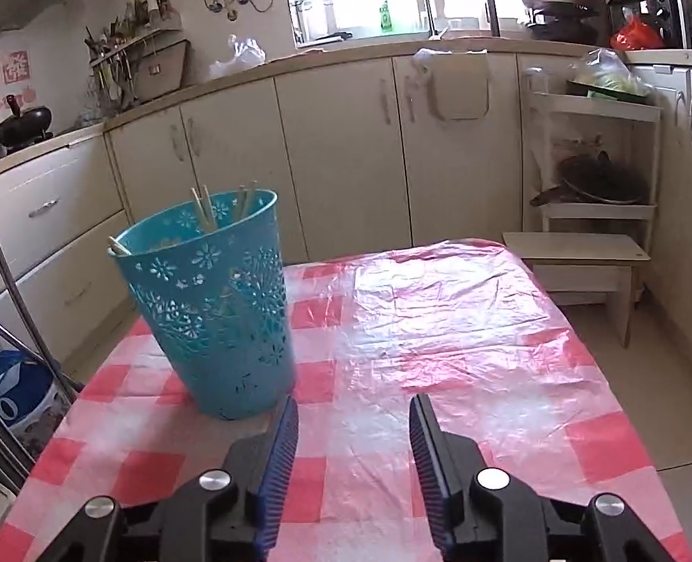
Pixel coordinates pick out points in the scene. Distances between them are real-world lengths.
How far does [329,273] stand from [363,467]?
0.986 ft

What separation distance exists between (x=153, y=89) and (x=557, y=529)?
202.4cm

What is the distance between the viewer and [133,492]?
232 millimetres

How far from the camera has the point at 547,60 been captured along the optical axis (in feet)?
3.000

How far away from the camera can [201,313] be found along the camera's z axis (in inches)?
9.65

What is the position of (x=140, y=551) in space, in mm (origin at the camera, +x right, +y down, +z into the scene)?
(-44, 56, 59)

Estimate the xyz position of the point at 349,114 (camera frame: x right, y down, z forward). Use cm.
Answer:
(0.9, -51.4, 113.2)

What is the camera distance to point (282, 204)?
52.09 inches

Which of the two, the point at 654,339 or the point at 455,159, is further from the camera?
the point at 455,159

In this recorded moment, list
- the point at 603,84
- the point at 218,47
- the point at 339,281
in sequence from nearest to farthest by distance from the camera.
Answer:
the point at 339,281, the point at 603,84, the point at 218,47

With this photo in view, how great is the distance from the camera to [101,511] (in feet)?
0.194

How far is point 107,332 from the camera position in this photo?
130.6 cm

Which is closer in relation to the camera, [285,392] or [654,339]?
[285,392]

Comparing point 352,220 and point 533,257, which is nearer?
point 533,257

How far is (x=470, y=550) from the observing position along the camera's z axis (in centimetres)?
6.0

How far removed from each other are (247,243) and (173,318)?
0.235 ft

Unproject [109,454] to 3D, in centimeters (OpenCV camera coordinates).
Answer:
(-20.6, 14.4, 26.7)

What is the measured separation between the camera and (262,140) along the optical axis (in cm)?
122.2

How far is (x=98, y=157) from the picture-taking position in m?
1.257

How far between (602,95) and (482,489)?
40.55 inches

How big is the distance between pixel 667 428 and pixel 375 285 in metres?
0.735

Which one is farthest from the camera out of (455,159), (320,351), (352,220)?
(352,220)

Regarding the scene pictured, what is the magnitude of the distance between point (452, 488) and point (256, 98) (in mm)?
1295
